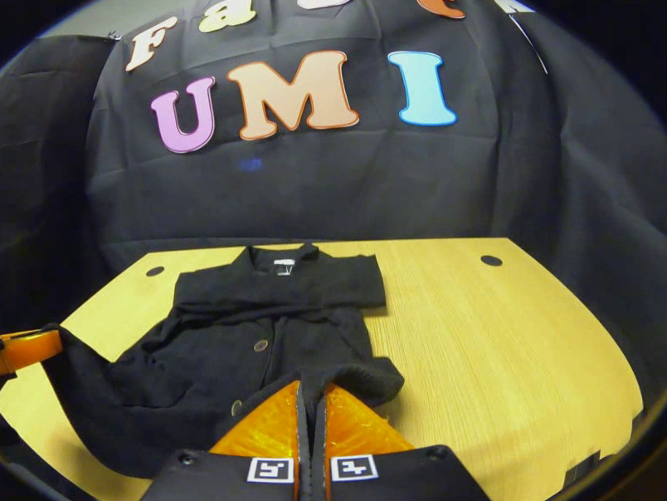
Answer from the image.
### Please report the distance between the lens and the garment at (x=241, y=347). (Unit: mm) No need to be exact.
Approximately 316 mm.

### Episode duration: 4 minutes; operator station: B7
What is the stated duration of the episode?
The stated duration of the episode is 4 minutes.

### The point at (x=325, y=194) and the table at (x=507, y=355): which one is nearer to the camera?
The table at (x=507, y=355).

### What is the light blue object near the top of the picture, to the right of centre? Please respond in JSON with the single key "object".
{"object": "a cut-out letter I"}

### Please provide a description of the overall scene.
A dark buttoned garment lies on a light wooden table, with orange gripper fingers in the foreground. Behind the table hangs a black fabric backdrop decorated with colourful cut-out letters.

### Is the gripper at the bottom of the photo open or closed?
The gripper appears to be closed, with its two orange fingers brought together.

